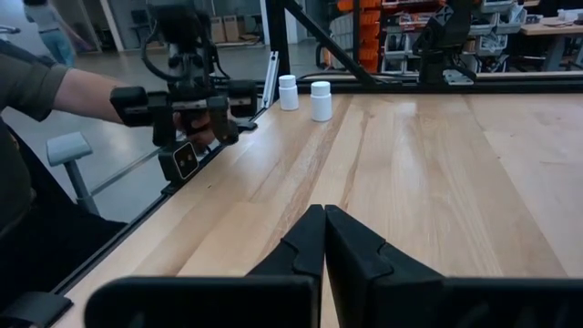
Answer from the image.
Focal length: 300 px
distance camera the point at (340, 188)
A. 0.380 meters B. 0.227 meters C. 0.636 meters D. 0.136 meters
A
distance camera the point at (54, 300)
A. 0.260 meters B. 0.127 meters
A
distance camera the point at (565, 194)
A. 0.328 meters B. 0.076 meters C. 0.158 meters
A
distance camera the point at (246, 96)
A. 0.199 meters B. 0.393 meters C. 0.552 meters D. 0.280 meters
B
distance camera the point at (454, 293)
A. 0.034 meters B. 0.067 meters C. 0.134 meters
A
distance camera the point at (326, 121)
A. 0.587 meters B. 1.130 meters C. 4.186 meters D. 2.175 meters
A
